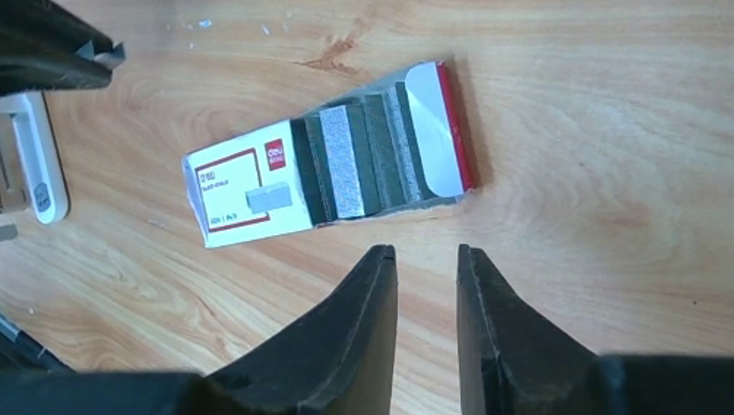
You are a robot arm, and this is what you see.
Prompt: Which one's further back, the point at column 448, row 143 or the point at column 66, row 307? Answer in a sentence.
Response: It's the point at column 66, row 307.

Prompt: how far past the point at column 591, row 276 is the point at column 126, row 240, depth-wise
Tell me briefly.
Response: Around 6.7 inches, I think.

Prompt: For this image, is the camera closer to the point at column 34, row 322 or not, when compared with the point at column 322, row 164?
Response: no

